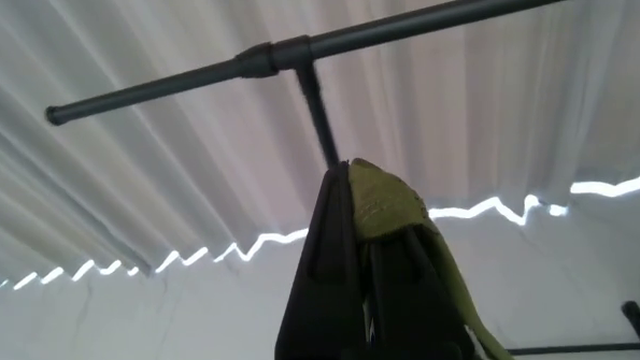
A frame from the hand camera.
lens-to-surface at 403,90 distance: 3.6 feet.
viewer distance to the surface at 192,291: 5.1 feet.
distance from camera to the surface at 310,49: 1.2 feet.
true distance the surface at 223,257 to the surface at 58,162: 2.5 feet.
